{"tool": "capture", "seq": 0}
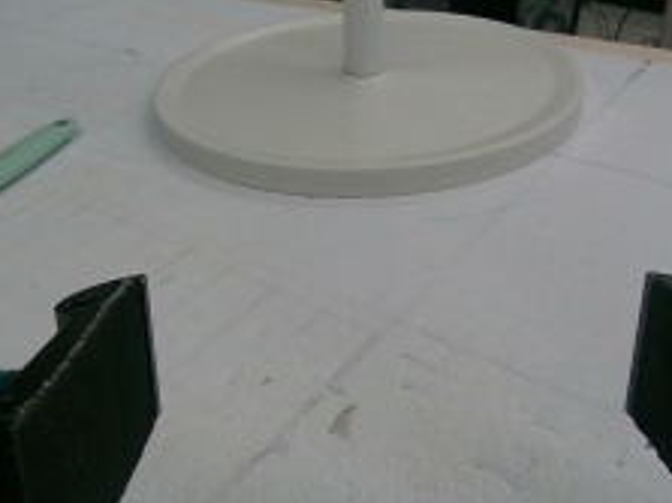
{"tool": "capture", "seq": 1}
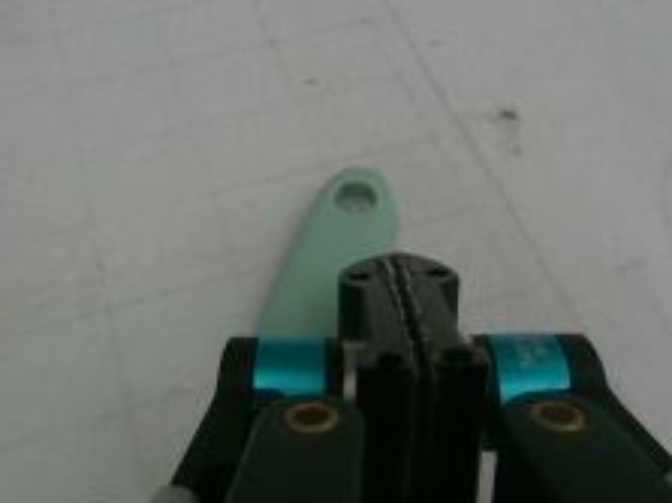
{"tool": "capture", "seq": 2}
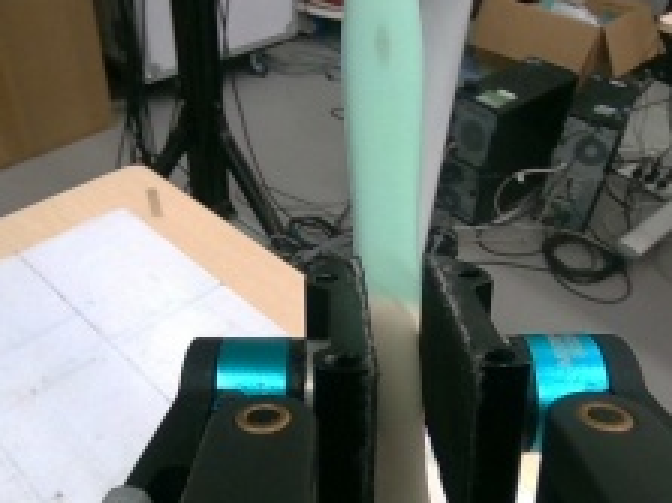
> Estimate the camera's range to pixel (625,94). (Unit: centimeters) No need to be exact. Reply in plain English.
Roughly 181 centimetres.
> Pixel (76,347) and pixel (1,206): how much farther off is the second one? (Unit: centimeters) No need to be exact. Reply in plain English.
122 centimetres, approximately.
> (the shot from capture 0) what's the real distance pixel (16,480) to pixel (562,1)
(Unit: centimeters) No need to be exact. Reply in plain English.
The distance is about 179 centimetres.
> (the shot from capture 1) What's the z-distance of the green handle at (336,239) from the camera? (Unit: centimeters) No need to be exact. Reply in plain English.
It's roughly 11 centimetres from the lens.
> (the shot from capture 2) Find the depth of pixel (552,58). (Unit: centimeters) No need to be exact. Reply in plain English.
That's 244 centimetres.
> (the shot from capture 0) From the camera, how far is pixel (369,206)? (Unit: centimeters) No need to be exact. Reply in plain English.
Estimated at 25 centimetres.
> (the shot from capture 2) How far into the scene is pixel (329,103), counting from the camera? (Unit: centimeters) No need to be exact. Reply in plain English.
About 244 centimetres.
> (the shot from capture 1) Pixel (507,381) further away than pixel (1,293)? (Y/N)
N
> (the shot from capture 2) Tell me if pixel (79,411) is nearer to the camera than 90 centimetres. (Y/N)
Y
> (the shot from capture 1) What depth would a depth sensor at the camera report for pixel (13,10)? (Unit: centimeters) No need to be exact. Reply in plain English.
Roughly 16 centimetres.
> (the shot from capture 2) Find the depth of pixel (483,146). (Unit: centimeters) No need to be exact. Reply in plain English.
Roughly 172 centimetres from the viewpoint.
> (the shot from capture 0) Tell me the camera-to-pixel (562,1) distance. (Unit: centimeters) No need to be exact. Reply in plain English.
It's 163 centimetres away.
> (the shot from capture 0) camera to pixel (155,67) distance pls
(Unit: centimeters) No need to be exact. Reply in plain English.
39 centimetres or so.
